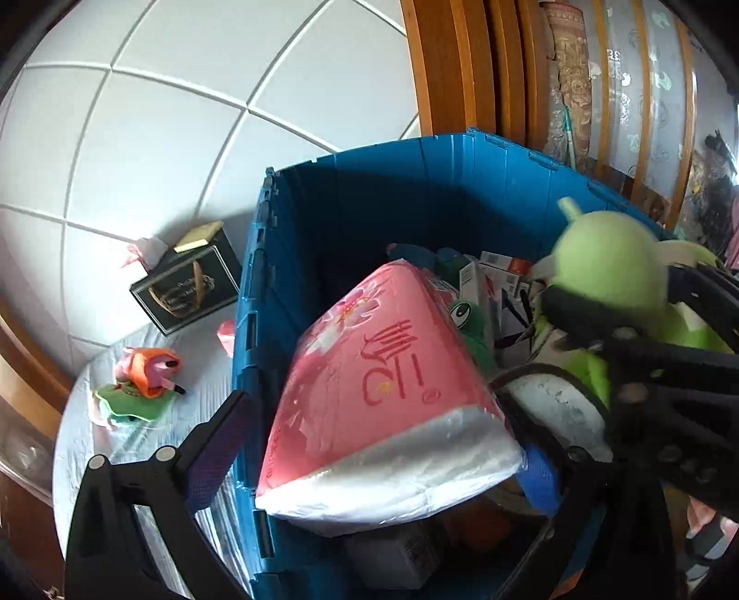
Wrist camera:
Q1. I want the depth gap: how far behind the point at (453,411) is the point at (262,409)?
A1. approximately 0.05 m

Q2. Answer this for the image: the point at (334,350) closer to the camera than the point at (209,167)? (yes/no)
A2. yes

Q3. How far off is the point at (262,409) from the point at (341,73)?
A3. approximately 0.76 m

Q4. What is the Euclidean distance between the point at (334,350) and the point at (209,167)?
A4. approximately 0.68 m

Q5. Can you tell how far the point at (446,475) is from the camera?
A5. approximately 0.07 m

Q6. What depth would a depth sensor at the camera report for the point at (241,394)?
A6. approximately 0.10 m

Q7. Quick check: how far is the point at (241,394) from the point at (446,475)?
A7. approximately 0.08 m

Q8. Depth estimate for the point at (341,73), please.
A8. approximately 0.53 m

